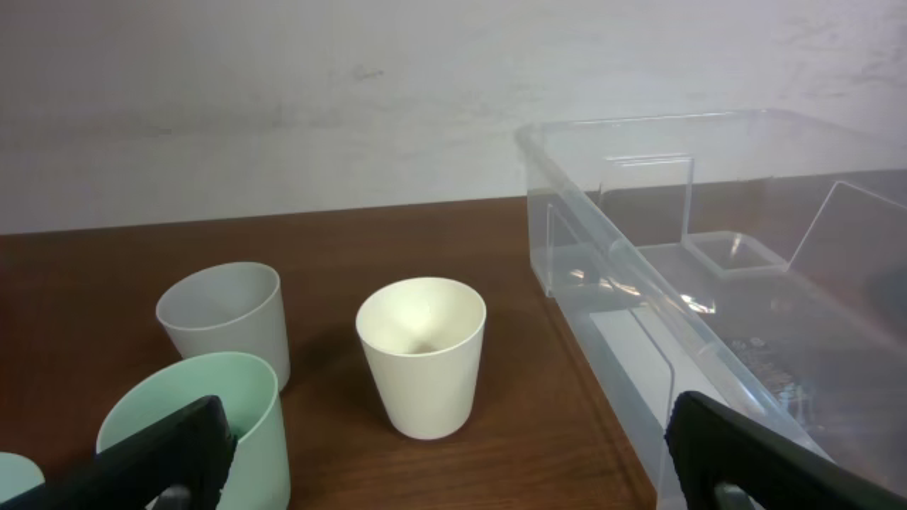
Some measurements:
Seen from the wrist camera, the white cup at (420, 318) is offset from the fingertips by 2.4cm to the left.
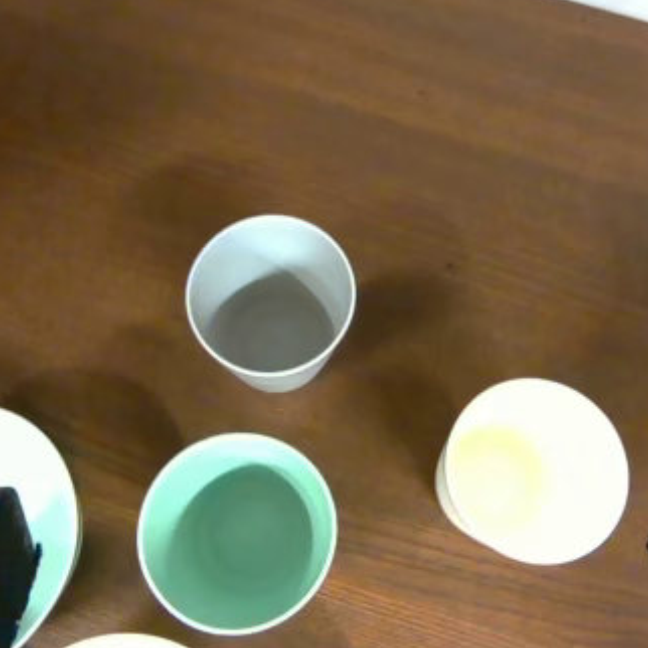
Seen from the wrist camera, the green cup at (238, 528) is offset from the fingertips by 5.7cm to the left.
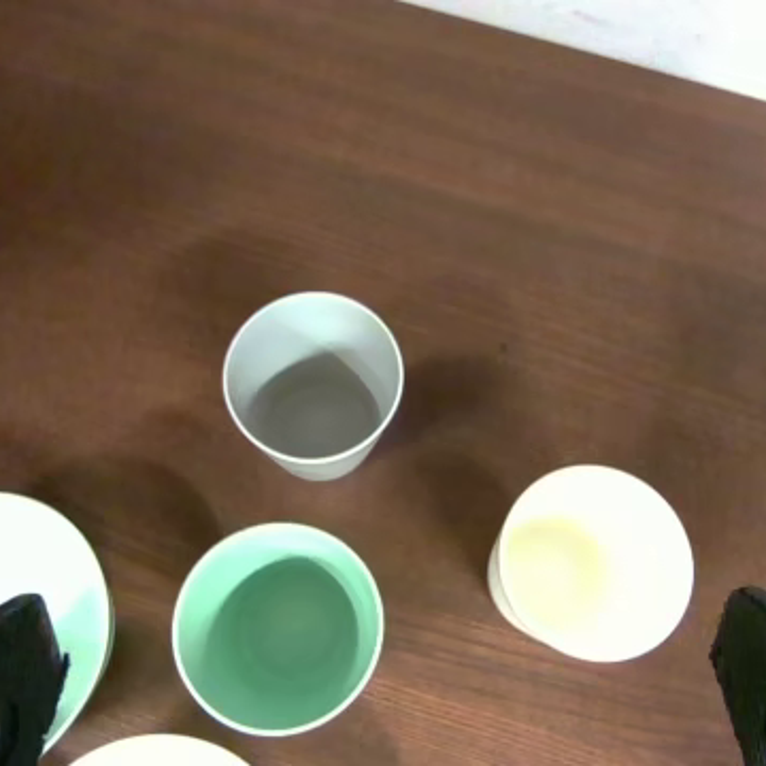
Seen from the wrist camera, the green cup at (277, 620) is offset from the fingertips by 5.7cm to the left.
